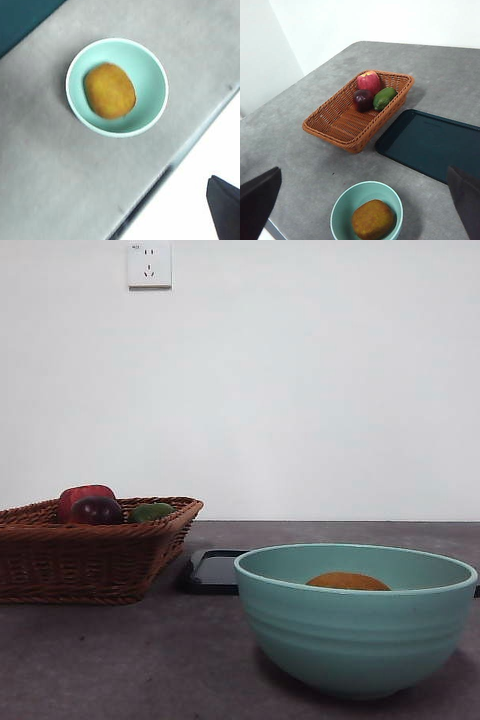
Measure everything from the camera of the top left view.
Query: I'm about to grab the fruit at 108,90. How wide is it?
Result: From the image, the width of the fruit at 108,90 is estimated at 0.057 m.
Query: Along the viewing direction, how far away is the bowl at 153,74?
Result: Seen from the camera, the bowl at 153,74 lies at a depth of 0.435 m.
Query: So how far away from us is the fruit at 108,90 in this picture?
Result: The estimated depth of the fruit at 108,90 from the camera is 0.422 m.
